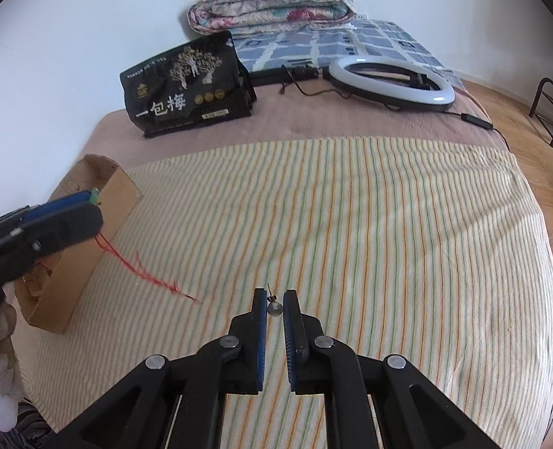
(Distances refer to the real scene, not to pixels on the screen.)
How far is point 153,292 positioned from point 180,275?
0.121 ft

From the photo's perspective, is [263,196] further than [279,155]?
No

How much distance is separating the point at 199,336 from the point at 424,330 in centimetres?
19.5

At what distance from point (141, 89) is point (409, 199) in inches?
18.00

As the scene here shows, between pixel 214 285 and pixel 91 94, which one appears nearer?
pixel 214 285

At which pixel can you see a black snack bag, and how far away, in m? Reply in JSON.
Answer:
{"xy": [187, 88], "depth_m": 0.335}

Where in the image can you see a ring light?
[391,79]

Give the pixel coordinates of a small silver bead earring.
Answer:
[273, 308]

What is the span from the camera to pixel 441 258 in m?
0.182

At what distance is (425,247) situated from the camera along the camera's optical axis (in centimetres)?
19.2

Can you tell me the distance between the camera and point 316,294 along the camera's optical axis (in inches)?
7.56

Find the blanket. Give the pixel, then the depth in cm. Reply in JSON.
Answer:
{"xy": [144, 271], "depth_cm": 23.4}

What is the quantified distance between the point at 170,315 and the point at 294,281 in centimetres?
12.3

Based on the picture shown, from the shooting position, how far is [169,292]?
0.216 metres

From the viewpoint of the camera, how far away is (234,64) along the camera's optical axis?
0.985 feet

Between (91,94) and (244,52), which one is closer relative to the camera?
(91,94)

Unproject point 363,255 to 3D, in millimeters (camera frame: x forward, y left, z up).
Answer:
(202, -77, -27)

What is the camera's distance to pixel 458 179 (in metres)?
0.222

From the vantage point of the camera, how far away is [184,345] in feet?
0.605

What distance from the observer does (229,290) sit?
20.7 centimetres

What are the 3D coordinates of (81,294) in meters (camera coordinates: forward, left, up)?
(0.234, 0.266, -0.093)
